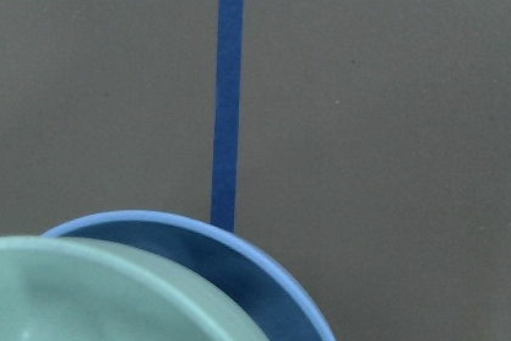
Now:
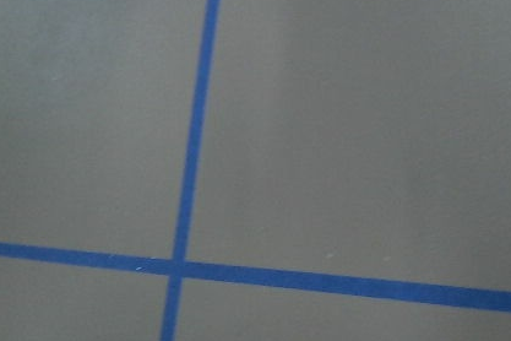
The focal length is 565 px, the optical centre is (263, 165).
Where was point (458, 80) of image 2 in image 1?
out of view
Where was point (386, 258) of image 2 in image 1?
out of view
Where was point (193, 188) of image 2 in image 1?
out of view
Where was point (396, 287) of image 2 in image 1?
out of view
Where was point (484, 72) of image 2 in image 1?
out of view
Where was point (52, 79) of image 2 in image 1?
out of view
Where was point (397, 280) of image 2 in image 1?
out of view
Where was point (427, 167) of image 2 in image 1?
out of view
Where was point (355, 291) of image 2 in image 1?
out of view
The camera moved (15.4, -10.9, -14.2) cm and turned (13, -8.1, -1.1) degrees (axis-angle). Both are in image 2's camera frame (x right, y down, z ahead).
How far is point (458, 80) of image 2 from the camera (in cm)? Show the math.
In image 1: out of view, so can't triangulate
Estimated depth ≈ 31.2 cm
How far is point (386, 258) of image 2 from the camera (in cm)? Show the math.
In image 1: out of view, so can't triangulate
Estimated depth ≈ 30.6 cm
